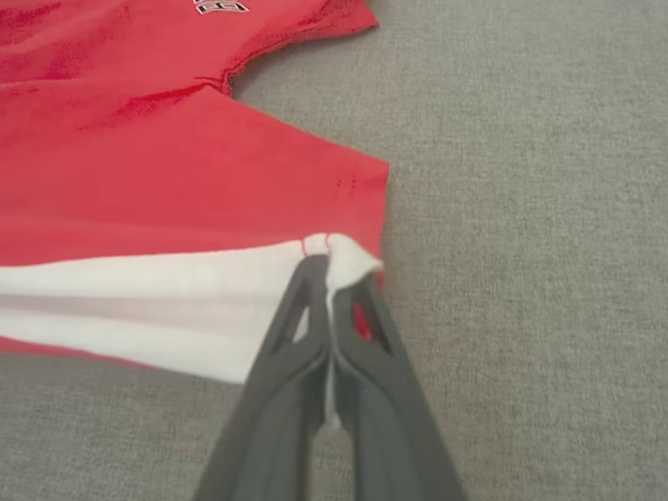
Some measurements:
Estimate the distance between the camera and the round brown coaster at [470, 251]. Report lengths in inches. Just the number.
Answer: not in view
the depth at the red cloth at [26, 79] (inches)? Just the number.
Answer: 11.0
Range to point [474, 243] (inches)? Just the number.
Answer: 8.1
